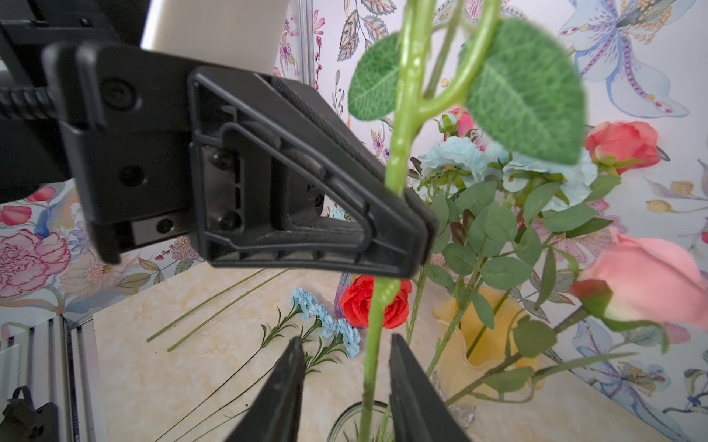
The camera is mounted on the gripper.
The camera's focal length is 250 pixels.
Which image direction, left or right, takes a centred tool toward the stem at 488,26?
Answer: Right.
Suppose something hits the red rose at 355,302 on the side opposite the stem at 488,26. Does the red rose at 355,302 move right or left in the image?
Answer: Right.
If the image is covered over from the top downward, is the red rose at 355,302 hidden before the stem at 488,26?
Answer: No.
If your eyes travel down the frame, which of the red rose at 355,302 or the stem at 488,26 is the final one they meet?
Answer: The red rose.
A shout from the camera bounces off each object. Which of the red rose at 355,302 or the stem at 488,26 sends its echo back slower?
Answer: The red rose.
